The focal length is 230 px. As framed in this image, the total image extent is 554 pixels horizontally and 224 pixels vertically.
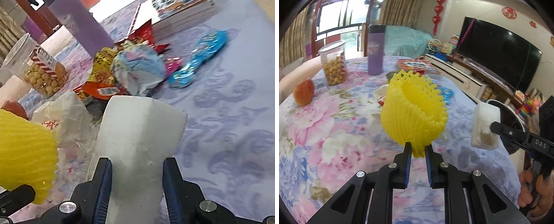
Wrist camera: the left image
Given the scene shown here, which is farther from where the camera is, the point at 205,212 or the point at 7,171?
the point at 7,171

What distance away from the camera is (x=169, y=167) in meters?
0.113

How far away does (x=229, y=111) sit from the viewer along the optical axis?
0.195 m

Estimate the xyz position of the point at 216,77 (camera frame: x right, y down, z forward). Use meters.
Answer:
(0.085, -0.036, 0.231)

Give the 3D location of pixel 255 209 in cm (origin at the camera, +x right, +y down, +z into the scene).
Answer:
(8.1, 6.7, 13.0)

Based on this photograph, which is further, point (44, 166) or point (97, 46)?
point (97, 46)

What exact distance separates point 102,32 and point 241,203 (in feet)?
1.422

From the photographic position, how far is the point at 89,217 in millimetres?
77

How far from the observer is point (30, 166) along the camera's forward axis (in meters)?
0.177

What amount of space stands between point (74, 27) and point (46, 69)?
13.8 cm

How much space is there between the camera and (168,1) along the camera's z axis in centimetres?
40.2

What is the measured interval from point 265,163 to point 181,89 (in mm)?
134

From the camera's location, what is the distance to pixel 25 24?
2.564 m

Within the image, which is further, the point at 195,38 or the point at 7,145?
the point at 195,38

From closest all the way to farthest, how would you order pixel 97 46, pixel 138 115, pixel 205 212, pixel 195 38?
pixel 205 212, pixel 138 115, pixel 195 38, pixel 97 46

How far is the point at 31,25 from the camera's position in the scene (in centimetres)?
259.5

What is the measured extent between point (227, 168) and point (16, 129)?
0.597 feet

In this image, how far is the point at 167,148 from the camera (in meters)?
0.131

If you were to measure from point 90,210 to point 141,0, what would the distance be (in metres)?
0.653

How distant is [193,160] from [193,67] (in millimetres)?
122

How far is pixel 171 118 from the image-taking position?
13.6 centimetres

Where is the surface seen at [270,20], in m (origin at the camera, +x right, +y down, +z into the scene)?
(0.176, -0.118, 0.242)

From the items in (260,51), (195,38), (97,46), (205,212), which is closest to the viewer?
(205,212)
